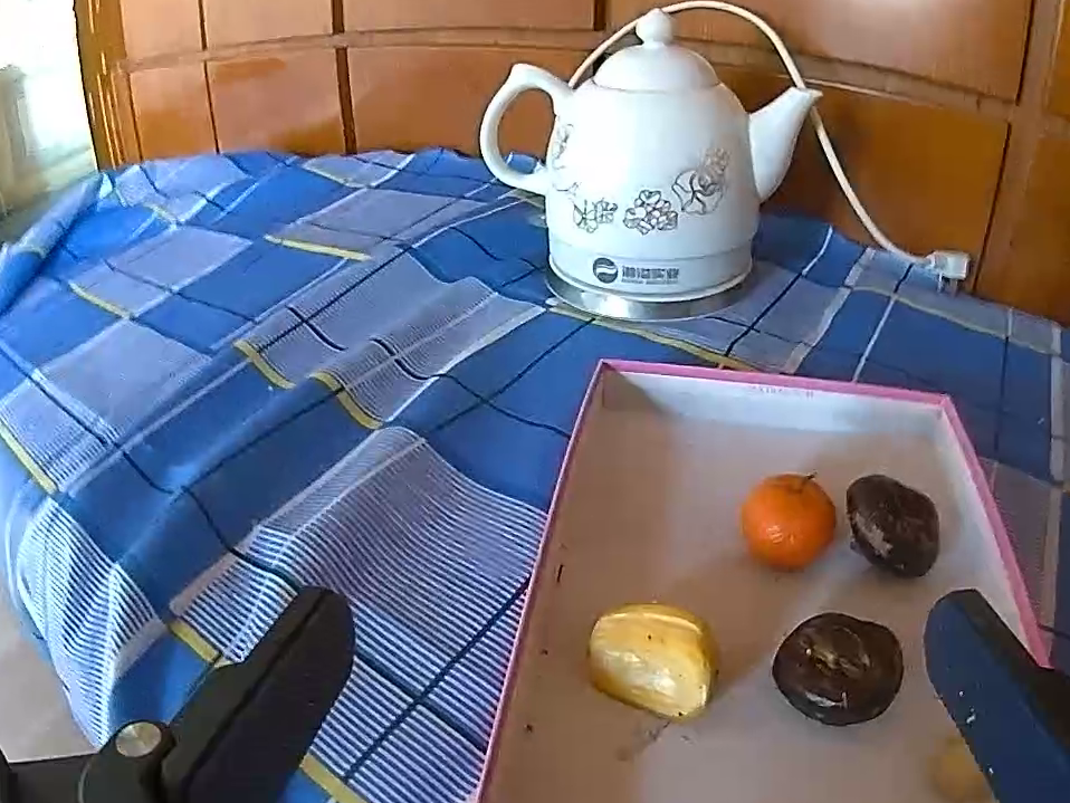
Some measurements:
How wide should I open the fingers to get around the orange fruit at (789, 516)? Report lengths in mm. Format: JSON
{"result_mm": 39}
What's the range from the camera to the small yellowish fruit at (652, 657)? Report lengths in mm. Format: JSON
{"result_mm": 218}
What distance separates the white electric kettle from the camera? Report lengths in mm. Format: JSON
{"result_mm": 411}
